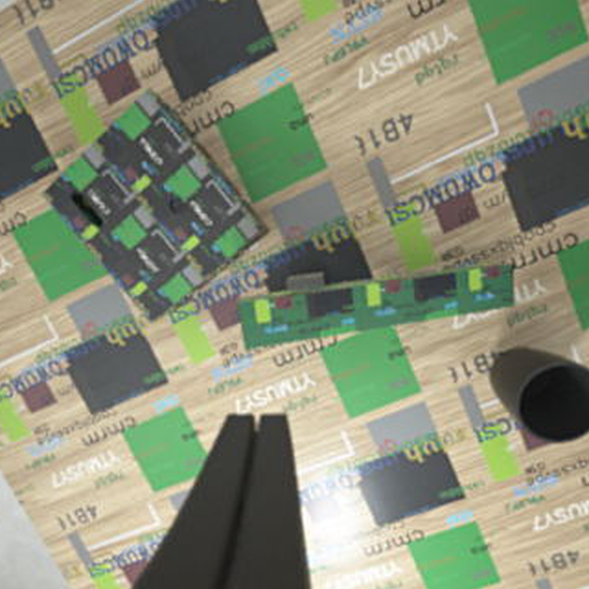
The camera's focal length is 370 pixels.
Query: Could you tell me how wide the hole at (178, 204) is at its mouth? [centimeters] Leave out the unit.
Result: 1.7
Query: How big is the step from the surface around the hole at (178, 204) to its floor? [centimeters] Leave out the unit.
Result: 0.7
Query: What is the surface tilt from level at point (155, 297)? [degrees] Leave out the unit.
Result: 0
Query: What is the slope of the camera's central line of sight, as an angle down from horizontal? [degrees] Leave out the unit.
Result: 81
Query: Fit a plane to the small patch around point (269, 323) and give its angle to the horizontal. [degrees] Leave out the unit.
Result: 14
